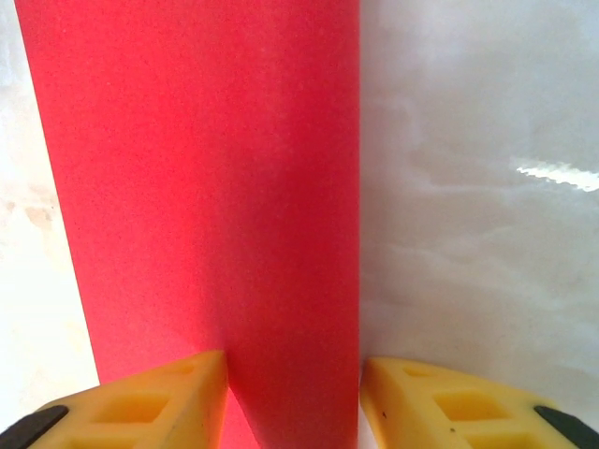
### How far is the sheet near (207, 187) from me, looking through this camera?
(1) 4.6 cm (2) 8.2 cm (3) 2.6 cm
(2)

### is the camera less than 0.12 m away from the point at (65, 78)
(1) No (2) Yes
(2)

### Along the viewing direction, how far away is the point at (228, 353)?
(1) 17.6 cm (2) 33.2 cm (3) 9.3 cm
(3)

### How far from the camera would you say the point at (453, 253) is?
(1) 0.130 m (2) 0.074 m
(2)

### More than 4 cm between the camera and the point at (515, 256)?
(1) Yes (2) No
(1)

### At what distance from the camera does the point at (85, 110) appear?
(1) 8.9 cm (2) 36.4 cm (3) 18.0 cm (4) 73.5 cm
(1)

